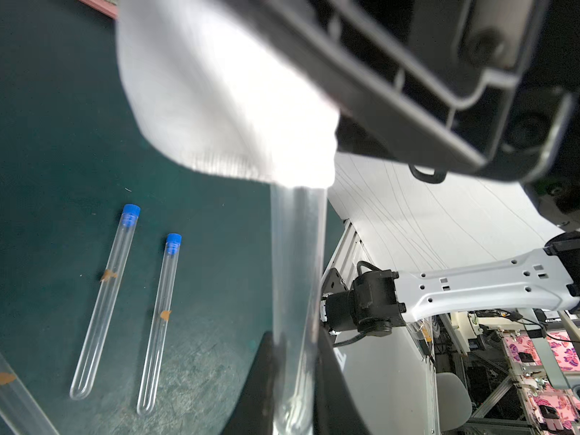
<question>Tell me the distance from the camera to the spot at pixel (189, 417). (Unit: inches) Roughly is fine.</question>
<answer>around 10 in</answer>
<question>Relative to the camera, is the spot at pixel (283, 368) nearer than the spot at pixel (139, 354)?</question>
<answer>yep</answer>
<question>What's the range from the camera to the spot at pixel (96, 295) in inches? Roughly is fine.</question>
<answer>around 9 in</answer>
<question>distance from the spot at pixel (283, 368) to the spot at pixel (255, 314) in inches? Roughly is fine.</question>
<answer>around 11 in</answer>
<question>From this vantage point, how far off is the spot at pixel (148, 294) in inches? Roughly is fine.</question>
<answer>around 10 in</answer>
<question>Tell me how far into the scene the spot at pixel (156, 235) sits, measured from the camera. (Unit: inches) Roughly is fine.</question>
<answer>around 11 in</answer>
